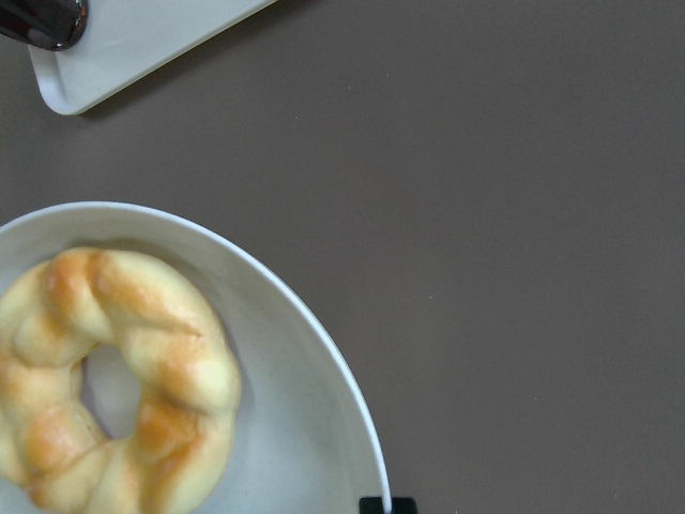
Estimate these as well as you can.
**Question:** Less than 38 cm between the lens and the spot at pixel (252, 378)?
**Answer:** yes

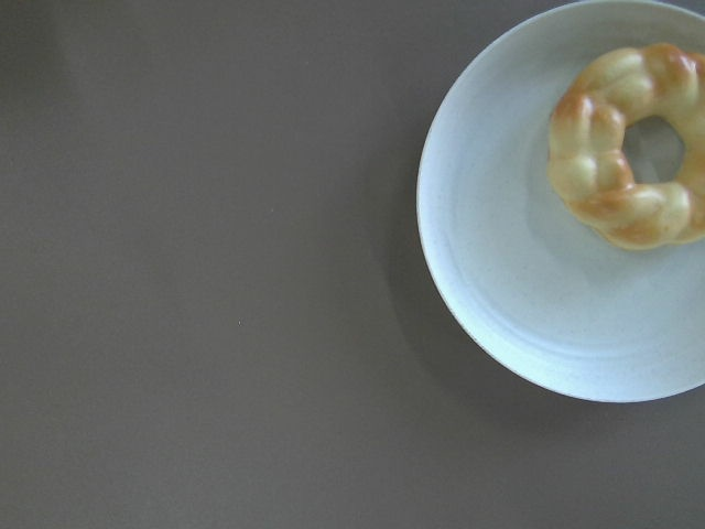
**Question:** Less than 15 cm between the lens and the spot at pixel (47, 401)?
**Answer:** no

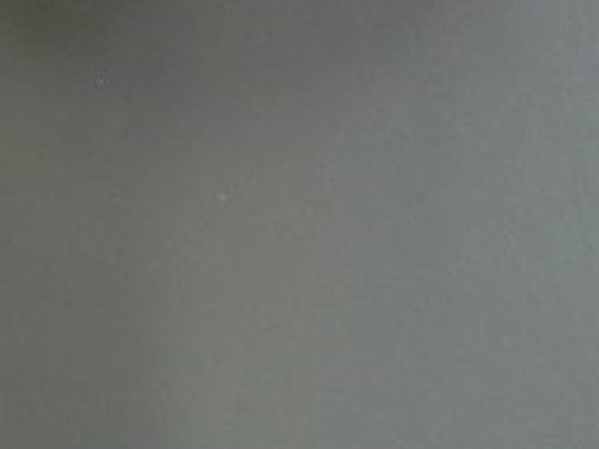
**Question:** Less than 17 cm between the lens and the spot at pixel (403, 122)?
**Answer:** no

